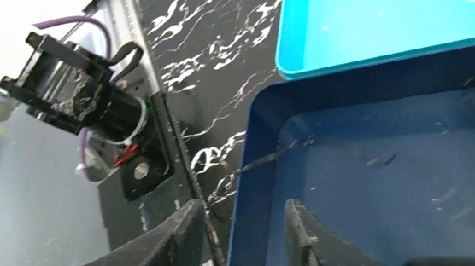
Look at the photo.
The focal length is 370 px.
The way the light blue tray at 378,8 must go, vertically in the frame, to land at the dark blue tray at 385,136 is down.
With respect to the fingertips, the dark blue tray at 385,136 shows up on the right side of the frame.
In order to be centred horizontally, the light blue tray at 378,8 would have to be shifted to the left.
